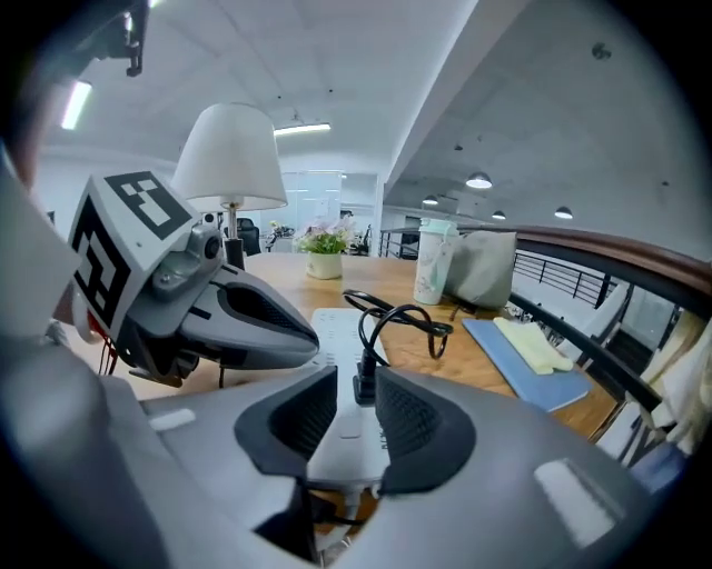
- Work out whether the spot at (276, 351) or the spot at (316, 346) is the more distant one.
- The spot at (316, 346) is further.
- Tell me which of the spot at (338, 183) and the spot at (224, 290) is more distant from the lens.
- Farther: the spot at (338, 183)
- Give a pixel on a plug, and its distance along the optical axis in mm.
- (364, 383), 128 mm
